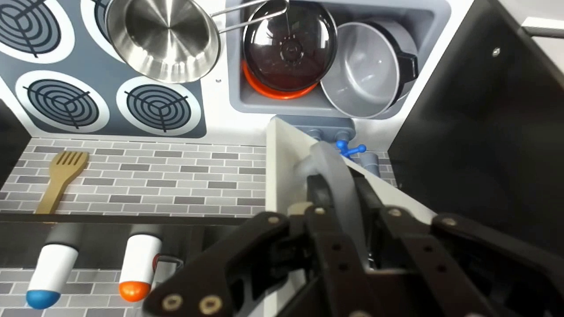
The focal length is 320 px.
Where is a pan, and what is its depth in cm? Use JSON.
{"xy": [165, 42], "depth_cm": 37.9}
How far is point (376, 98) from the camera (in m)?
0.459
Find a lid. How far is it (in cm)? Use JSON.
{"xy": [291, 49], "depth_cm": 40.4}
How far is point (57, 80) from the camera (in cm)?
42.7
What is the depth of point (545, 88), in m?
0.271
